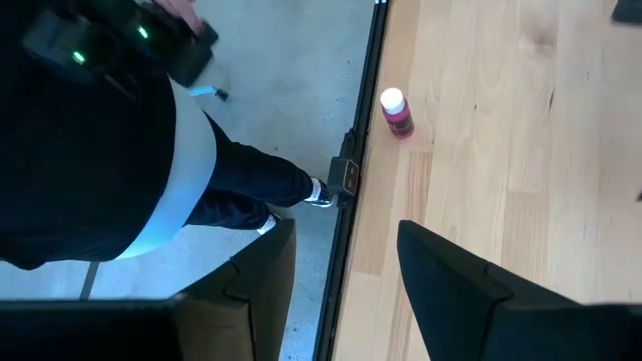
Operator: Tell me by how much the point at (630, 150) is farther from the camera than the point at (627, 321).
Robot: About 0.341 metres
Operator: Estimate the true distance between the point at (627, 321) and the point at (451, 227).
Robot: About 0.419 metres
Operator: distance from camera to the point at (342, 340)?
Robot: About 0.444 metres
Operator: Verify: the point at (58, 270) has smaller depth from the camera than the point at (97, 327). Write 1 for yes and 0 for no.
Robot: 0
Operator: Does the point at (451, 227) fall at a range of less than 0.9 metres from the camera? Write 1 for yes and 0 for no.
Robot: 1
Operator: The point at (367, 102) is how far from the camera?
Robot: About 0.516 metres
